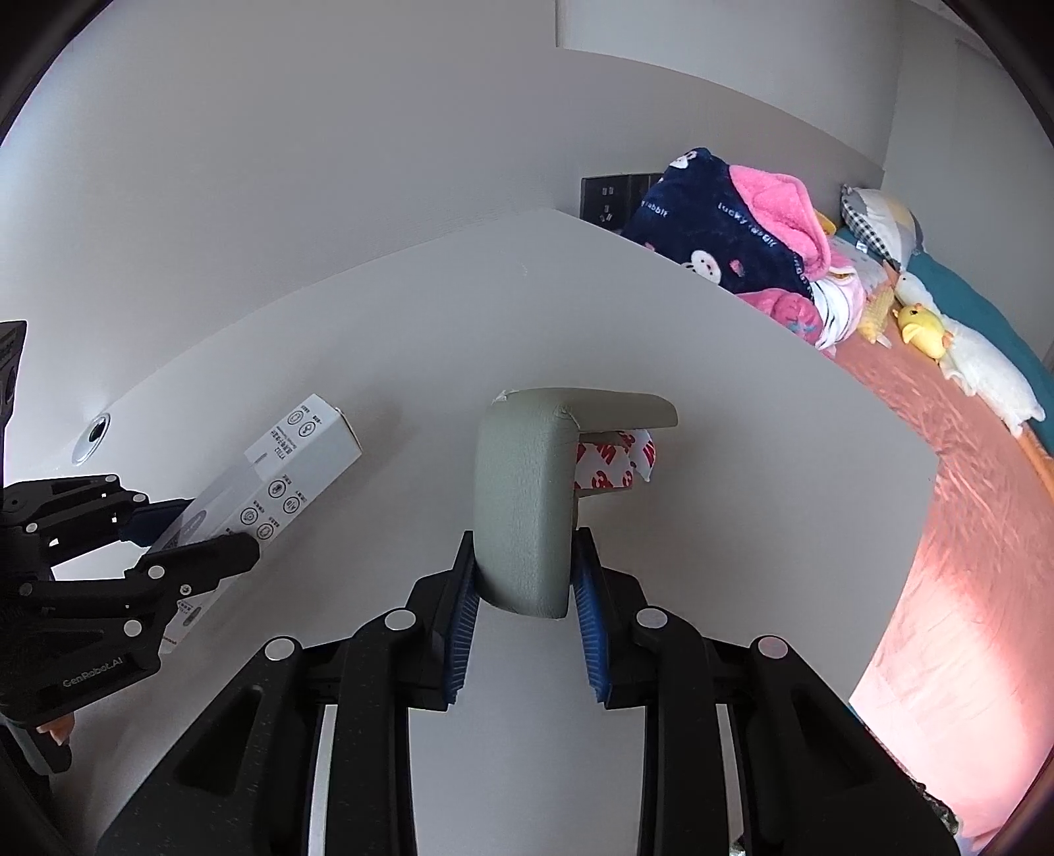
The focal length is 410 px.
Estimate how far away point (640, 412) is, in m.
0.12
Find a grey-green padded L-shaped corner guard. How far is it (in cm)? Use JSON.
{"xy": [528, 432], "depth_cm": 9.4}
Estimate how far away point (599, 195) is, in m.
0.46
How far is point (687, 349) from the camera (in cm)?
25.9
